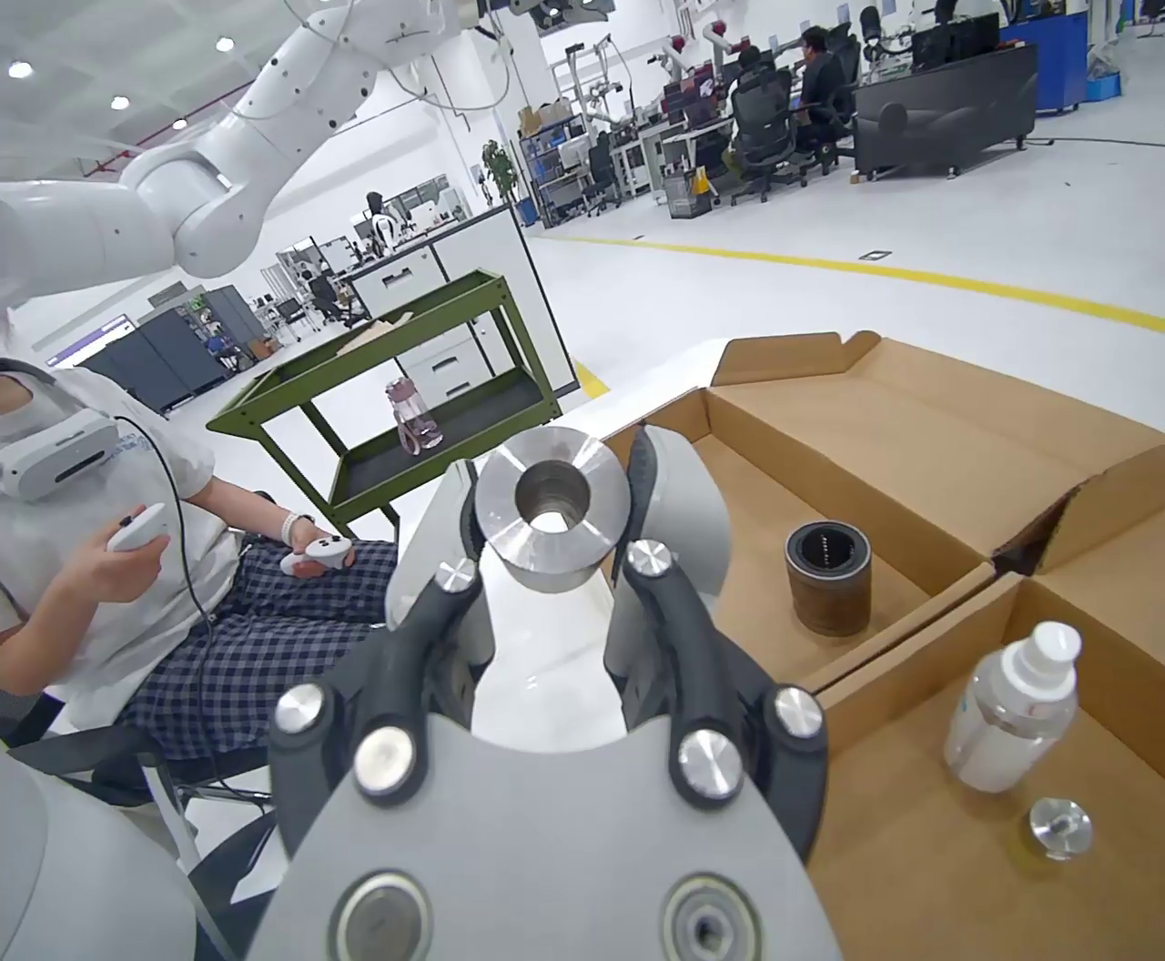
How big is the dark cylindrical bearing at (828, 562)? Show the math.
True span ≈ 8.2 cm
Endpoints: (828, 520), (828, 635)
Span in the image = 635 − 520 = 115 px
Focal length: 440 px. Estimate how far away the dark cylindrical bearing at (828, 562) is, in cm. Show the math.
Distance = focal length × true span / span in the image = 440 × 8.2 / 115 = 31.4 cm
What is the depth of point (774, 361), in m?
0.500
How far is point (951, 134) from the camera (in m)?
2.463
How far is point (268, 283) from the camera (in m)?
5.361
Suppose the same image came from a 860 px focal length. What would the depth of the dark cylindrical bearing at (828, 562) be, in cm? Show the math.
Distance = focal length × true span / span in the image = 860 × 8.2 / 115 = 61.3 cm
